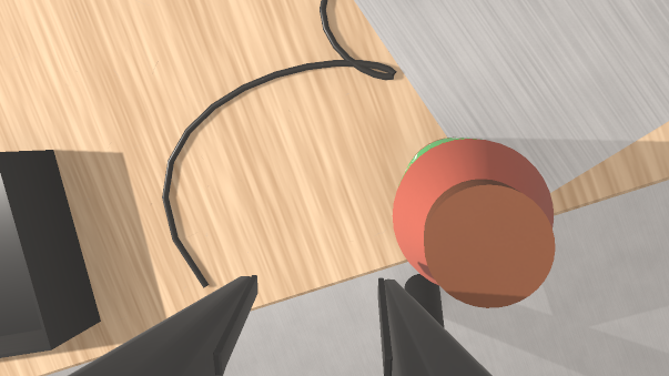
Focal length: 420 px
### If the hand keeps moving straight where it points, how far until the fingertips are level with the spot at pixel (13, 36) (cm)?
Approx. 15.8 centimeters

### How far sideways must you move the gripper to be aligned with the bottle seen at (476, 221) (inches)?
1.5 inches to the right

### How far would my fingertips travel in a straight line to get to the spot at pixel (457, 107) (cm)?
Approx. 13.3 centimeters

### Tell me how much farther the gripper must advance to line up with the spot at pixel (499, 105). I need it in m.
Approx. 0.110 meters

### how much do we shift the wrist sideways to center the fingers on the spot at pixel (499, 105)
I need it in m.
0.081 meters to the right

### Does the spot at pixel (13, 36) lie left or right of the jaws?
Left

